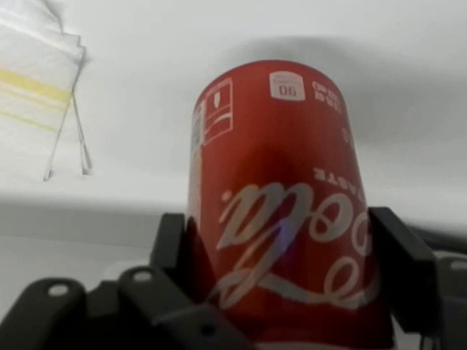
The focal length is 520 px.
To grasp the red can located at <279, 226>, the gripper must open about 5 cm.
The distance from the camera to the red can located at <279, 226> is 14 cm.
